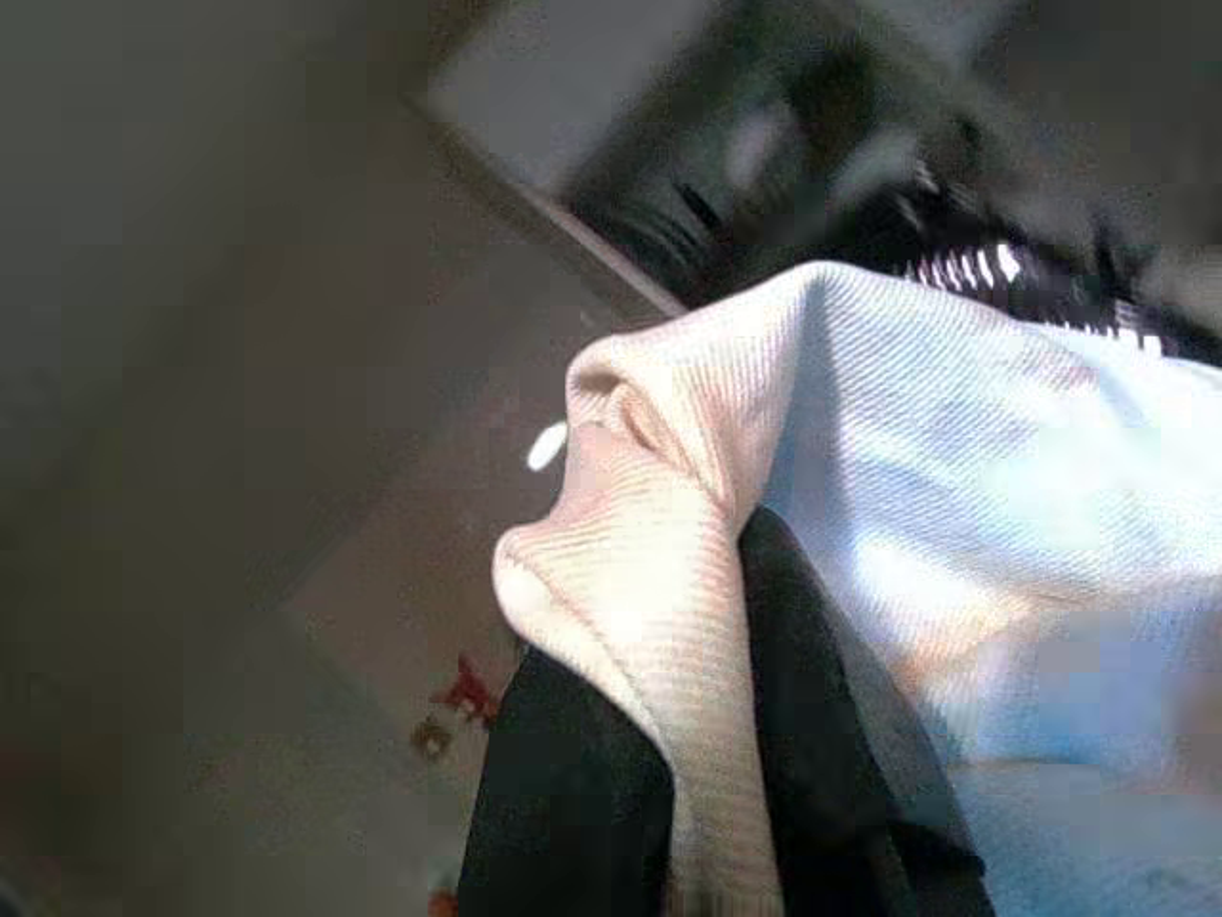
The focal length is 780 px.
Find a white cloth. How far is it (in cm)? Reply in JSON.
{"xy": [982, 476], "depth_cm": 10.3}
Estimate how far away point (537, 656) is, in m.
0.065
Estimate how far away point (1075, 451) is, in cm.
10.2
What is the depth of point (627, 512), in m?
0.069
